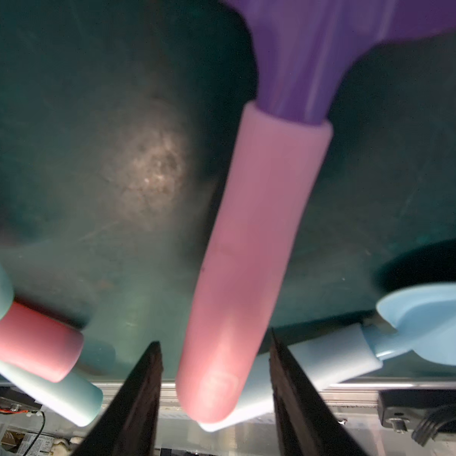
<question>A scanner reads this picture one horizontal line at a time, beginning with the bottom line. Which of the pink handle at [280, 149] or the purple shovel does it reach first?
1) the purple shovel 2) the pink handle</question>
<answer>2)</answer>
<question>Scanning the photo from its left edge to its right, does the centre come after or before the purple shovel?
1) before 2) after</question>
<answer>1)</answer>
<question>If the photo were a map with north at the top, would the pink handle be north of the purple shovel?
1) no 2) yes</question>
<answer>1)</answer>
